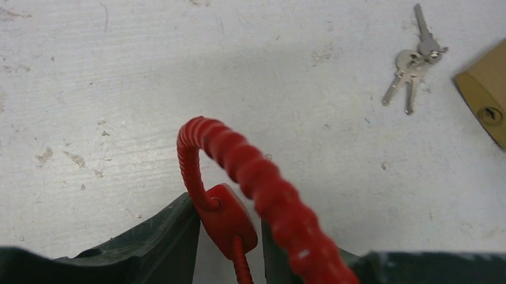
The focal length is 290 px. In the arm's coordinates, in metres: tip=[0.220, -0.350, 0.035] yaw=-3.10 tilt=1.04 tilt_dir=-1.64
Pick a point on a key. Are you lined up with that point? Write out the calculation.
Key: pixel (432, 50)
Where the gripper would land if lowered straight down: (222, 200)
Error right in the picture: about 0.142 m
Error up in the picture: about 0.103 m
Picture right, in the arm's axes = (cos(yaw), sin(yaw)) = (cos(-3.10), sin(-3.10)) = (-0.999, -0.042)
Picture up, in the arm's axes = (-sin(yaw), cos(yaw)) = (0.042, -0.999)
Move = error right * picture right + error up * picture up = 0.142 * (-0.999, -0.042) + 0.103 * (0.042, -0.999) = (-0.138, -0.109) m
New position = tip + move = (0.220, -0.350) + (-0.138, -0.109) = (0.082, -0.459) m
Distance to move = sqrt((-0.138)^2 + (-0.109)^2) = 0.176 m
Lined up (within 0.02 m)? 0.176 >= 0.02, so no
